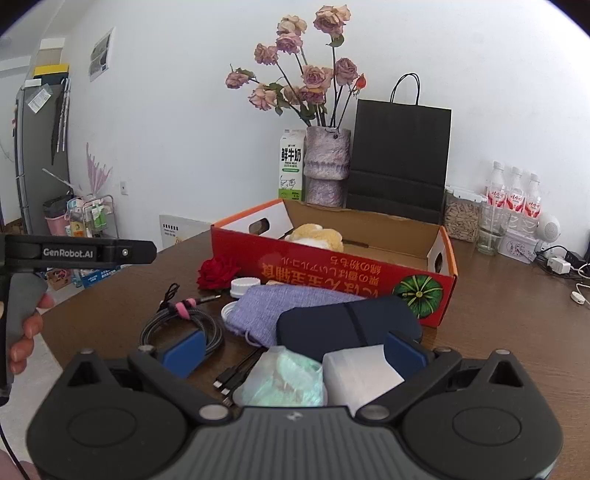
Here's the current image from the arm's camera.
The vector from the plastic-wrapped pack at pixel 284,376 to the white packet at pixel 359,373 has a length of 6cm.
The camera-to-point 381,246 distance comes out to 51cm.
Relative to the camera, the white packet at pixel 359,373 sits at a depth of 18cm.
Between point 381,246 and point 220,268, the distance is 31cm.
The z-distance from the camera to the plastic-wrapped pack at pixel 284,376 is 16cm.
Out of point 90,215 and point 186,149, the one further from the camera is point 90,215.
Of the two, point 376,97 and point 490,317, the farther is point 376,97.
